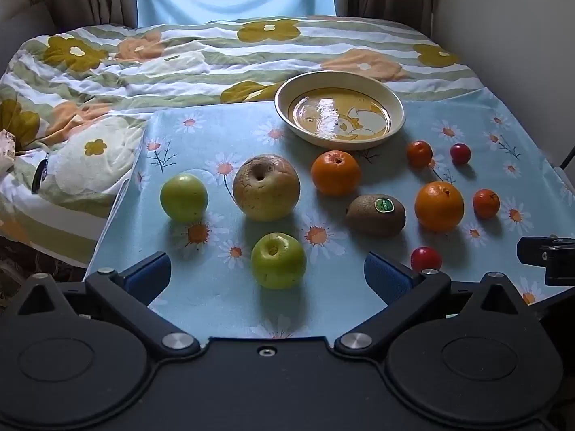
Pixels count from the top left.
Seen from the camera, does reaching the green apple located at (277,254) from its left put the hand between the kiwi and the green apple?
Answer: no
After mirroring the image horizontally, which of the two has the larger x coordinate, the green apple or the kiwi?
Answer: the green apple
